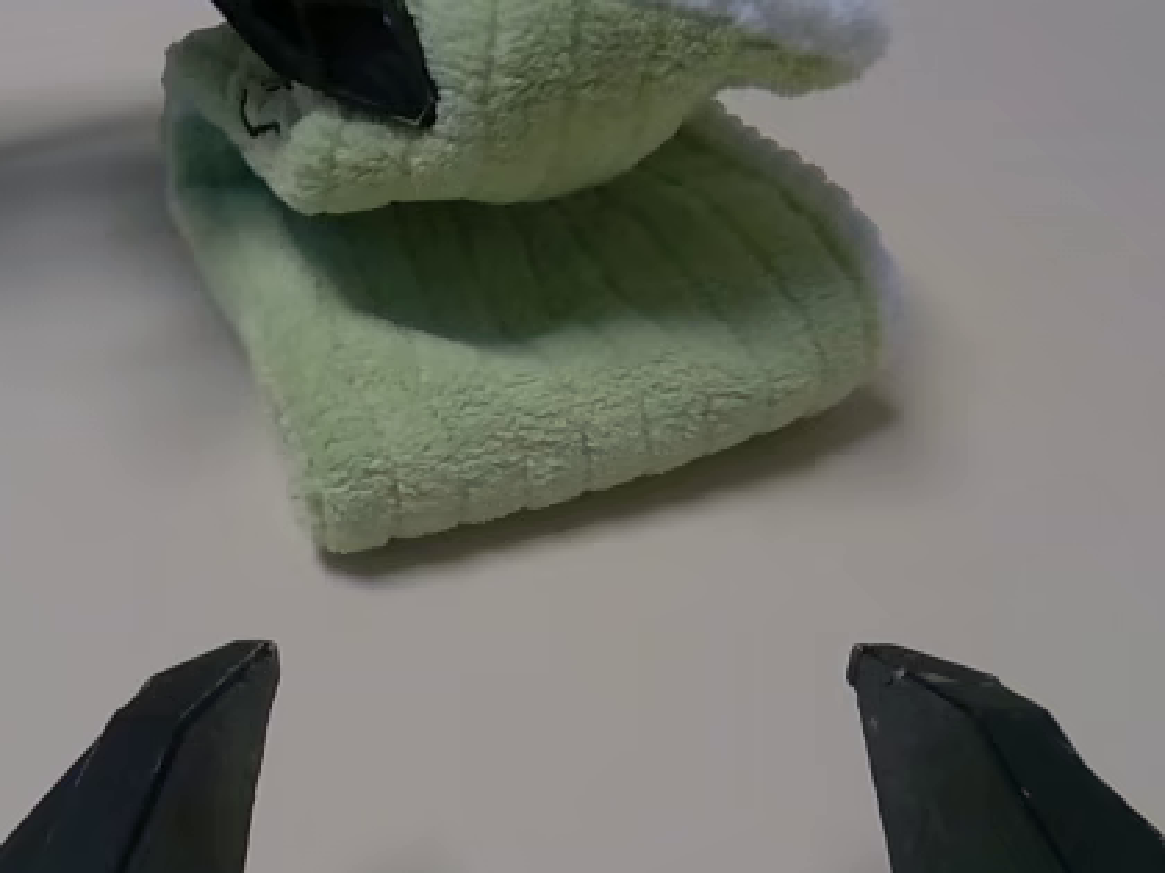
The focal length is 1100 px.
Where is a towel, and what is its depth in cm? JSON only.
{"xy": [556, 295], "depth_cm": 21.8}
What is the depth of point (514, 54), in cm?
17.8
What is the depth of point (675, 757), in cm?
17.2
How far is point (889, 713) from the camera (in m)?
0.109
